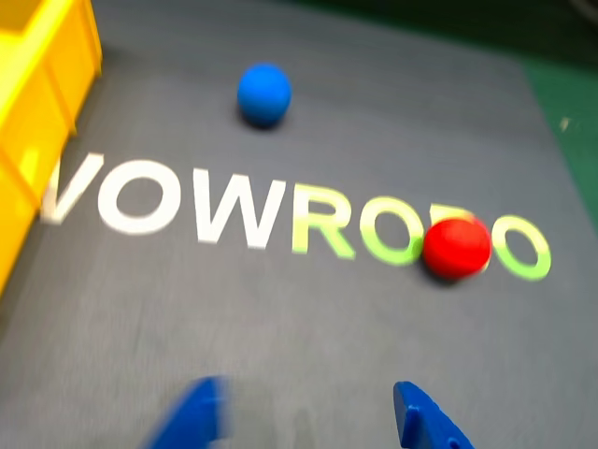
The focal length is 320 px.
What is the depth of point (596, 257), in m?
0.21
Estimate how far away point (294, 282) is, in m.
0.16
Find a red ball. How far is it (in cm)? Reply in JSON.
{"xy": [456, 247], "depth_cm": 16.7}
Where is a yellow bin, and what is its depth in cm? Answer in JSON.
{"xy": [37, 121], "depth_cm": 13.6}
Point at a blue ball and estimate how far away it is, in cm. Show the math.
Position in the image: (263, 93)
Opposite edges: (237, 96), (291, 96)
Span in the image = 291 - 237 = 54 px
True span: about 3.2 cm
Distance from the camera = focal length * true span / span in the image = 320 * 3.2 / 54 = 19.0 cm
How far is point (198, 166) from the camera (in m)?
0.18
